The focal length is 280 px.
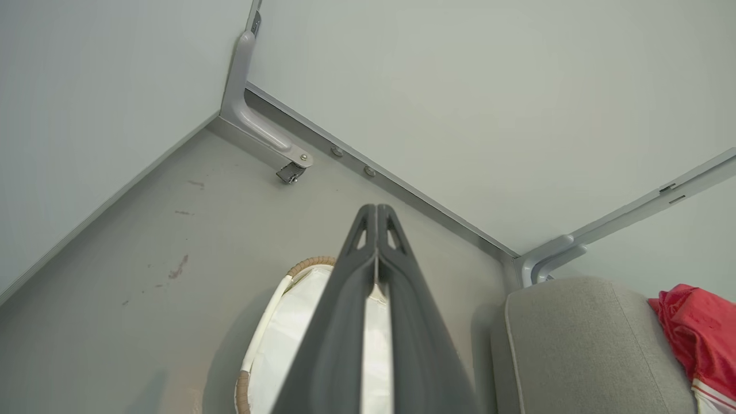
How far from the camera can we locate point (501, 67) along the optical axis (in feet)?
1.735

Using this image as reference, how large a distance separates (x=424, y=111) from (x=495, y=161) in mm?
216

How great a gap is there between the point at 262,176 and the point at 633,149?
819 mm

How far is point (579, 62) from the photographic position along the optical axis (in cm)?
49.9

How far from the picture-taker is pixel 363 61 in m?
0.566

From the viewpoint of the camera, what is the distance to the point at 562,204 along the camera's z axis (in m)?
0.719

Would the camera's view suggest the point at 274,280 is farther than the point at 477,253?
No

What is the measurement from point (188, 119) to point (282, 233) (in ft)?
0.862

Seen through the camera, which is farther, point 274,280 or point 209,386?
point 274,280

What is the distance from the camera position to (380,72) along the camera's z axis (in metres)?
0.574

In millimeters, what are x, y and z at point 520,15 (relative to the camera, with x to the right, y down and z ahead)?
(260, -313, 466)

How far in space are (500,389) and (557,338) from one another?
16.8 cm

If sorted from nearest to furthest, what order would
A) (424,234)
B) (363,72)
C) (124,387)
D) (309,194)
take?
(124,387)
(363,72)
(309,194)
(424,234)

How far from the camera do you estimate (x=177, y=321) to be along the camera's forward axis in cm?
40.0

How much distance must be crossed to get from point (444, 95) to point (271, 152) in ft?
1.359

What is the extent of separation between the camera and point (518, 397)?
0.510m

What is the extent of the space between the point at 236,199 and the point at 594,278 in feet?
2.425

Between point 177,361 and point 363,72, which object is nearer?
point 177,361

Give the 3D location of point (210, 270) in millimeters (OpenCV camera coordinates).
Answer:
(-264, 122, 461)

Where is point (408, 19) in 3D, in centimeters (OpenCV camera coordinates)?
(7.2, -32.4, 50.1)

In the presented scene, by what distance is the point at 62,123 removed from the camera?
0.230 meters

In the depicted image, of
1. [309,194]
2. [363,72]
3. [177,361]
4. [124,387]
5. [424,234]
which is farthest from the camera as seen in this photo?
[424,234]

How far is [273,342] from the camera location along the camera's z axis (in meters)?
0.382
